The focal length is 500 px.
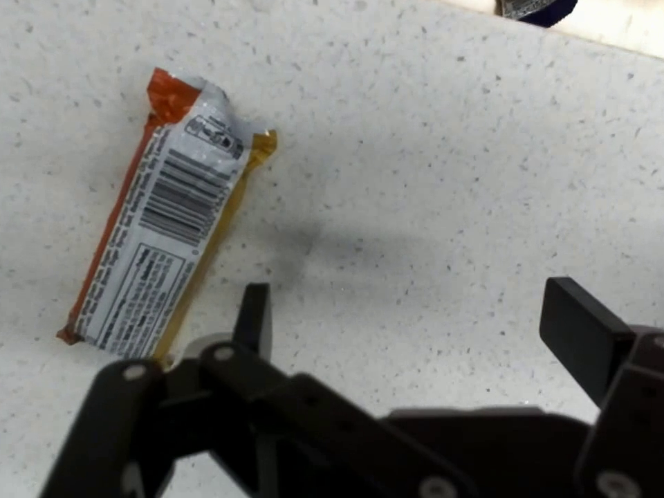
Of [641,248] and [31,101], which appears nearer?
[31,101]

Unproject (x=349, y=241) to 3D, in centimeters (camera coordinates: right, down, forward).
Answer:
(0.7, -0.3, 21.7)

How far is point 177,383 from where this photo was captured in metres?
0.110

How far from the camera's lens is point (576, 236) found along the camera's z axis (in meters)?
0.221

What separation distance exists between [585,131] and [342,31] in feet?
0.342

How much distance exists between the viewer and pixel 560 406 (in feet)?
0.834

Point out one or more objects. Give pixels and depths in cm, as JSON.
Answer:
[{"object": "wrapped bar", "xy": [160, 236], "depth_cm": 18.6}]

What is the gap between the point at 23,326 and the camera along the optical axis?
22.7 centimetres

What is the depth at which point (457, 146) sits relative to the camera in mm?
204

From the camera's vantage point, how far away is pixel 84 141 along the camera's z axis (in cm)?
19.7

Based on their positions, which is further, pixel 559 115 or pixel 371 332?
pixel 371 332

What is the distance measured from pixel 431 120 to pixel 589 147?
0.215 ft

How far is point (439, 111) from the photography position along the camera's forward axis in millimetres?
199

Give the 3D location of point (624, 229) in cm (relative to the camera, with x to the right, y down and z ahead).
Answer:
(12.4, -0.8, 22.0)

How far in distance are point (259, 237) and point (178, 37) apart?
3.30 inches

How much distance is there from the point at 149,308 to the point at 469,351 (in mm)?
145

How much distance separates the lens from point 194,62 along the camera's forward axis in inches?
7.41

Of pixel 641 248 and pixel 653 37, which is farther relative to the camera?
pixel 653 37
